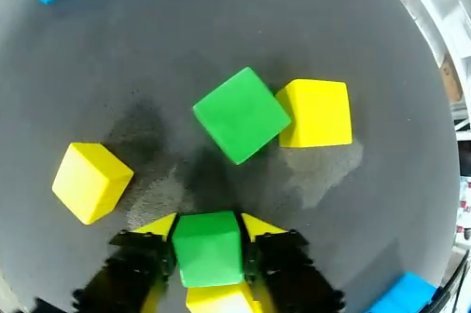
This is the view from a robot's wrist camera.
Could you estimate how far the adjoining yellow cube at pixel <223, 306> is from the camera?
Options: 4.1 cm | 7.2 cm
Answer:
7.2 cm
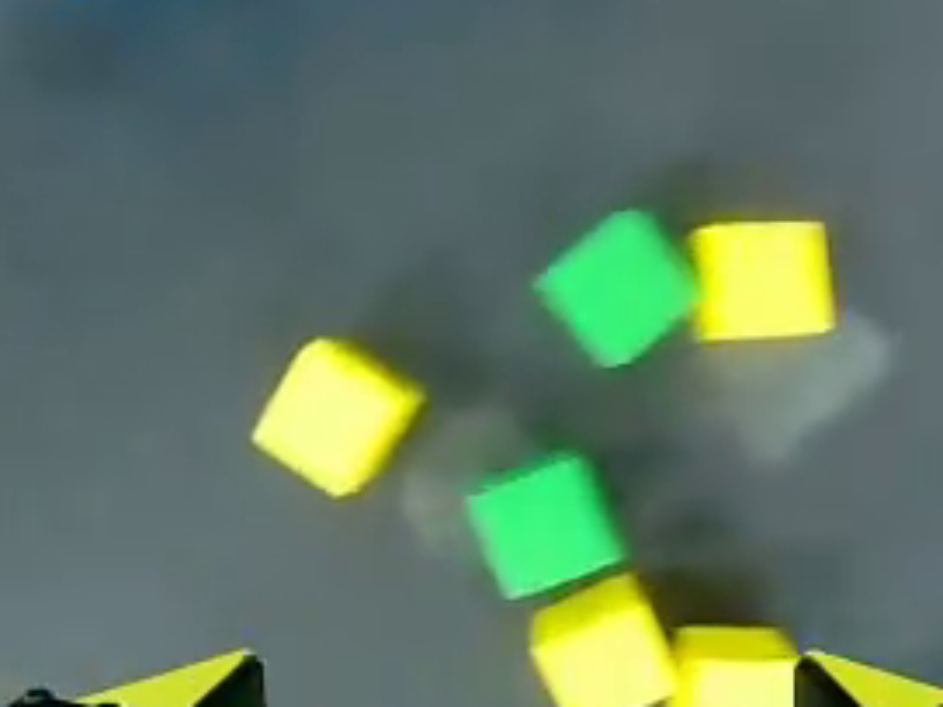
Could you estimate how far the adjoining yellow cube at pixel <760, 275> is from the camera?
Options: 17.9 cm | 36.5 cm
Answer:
17.9 cm
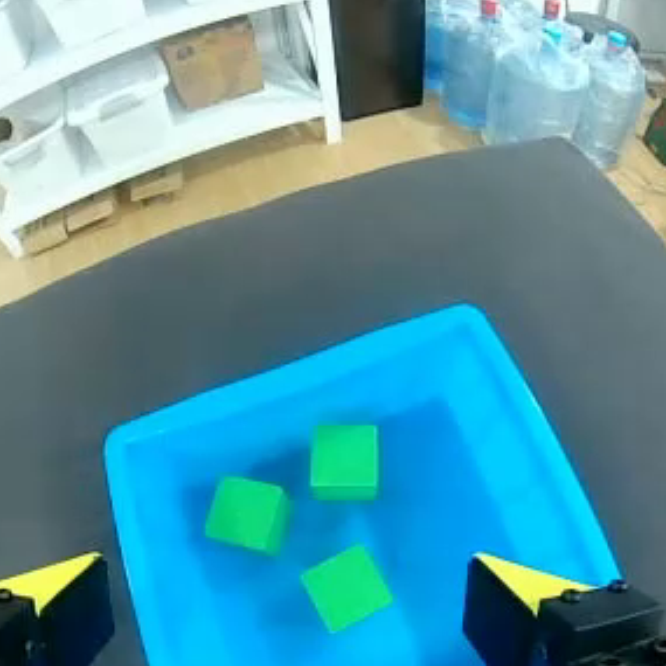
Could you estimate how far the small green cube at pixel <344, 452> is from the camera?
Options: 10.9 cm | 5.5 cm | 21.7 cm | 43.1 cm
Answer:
21.7 cm
